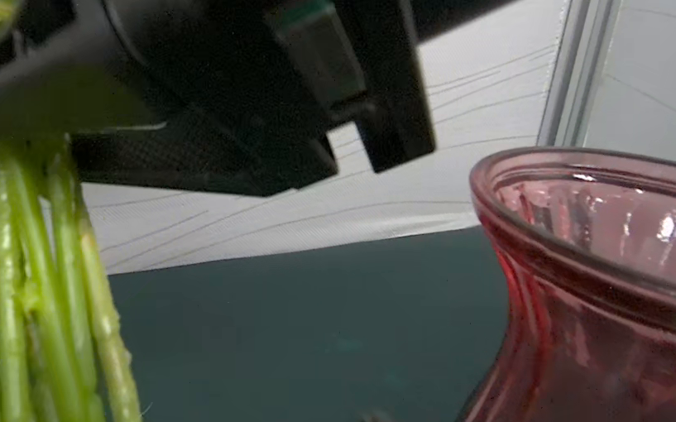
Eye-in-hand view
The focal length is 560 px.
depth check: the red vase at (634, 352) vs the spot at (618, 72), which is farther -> the spot at (618, 72)
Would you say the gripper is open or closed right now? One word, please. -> Closed
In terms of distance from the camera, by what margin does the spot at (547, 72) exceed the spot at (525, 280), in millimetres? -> about 499 mm
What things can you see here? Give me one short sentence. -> I can see a pinkish-red glass vase, some green stems, a black gripper, a dark green surface and a white backdrop with thin lines.
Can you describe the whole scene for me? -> A black gripper reaches in from the top left, with a bunch of green stems hanging down at the left edge. On the right is a ribbed, pinkish-red glass vase with a wide rim. Behind them are a dark green surface and a white backdrop marked with thin lines.
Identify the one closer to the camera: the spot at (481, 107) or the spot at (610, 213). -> the spot at (610, 213)
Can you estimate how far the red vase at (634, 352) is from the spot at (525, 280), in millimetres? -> about 26 mm
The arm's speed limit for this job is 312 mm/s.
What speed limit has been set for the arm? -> The arm's speed limit is 312 mm/s.
